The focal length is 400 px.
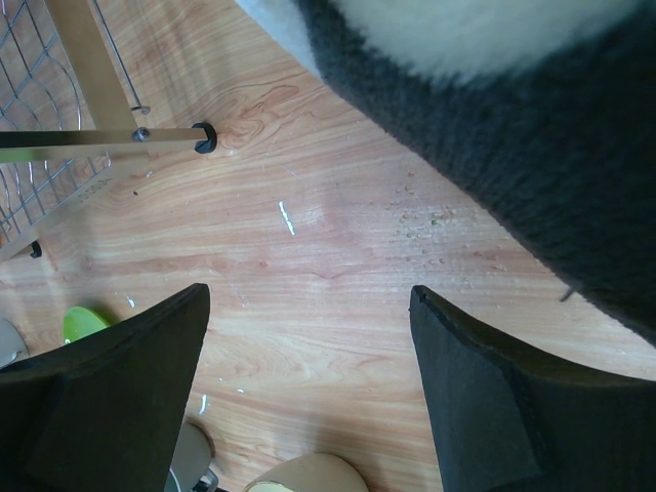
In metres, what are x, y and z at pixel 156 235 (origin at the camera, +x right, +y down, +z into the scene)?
(-0.162, -0.008, 0.382)

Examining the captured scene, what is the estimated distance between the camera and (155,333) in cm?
10.3

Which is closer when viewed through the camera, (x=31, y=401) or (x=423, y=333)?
(x=31, y=401)

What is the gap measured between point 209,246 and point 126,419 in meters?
0.265

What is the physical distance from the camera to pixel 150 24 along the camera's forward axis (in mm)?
311

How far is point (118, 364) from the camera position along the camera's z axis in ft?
0.278

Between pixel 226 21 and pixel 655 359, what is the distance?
0.321 m

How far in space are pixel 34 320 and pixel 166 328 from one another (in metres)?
0.653

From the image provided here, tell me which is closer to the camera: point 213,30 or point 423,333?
point 423,333

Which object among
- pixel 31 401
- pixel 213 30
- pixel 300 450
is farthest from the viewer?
pixel 300 450

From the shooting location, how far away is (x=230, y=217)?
32.2 centimetres

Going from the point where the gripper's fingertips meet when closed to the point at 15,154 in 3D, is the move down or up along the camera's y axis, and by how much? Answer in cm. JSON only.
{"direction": "up", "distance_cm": 6.6}

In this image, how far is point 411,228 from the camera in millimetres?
242

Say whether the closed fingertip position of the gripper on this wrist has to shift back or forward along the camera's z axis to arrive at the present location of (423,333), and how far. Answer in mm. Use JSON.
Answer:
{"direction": "back", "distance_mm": 18}

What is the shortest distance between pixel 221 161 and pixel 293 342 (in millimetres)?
155

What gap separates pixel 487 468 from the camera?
0.264 feet

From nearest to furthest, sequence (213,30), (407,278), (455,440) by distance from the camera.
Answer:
(455,440), (407,278), (213,30)

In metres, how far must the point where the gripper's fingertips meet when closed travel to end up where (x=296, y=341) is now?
0.182

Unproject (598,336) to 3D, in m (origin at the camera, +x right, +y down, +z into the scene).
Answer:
(0.141, 0.048, 0.204)

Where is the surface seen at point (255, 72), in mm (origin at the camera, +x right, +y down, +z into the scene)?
(-47, -117, 271)

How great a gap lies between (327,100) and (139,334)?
0.638 ft

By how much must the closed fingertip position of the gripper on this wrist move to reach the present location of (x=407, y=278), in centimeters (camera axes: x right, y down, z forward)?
(5.9, 0.3, 10.4)

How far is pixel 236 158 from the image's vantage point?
30.2cm

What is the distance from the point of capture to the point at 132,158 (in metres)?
0.270

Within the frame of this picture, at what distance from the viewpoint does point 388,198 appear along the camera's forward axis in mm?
245

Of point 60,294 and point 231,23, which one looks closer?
point 231,23

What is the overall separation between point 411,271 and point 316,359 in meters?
0.116
